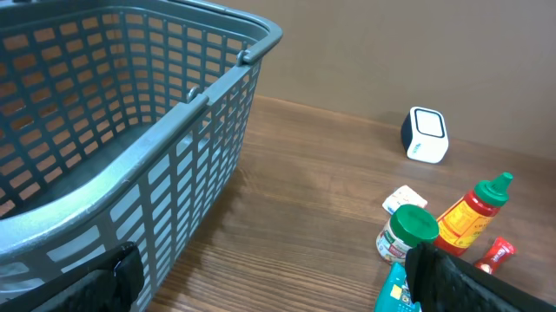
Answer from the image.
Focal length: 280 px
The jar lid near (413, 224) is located 386 millimetres from the end effector's fingertips.
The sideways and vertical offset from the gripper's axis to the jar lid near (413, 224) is 201 millimetres to the right and 202 millimetres down.
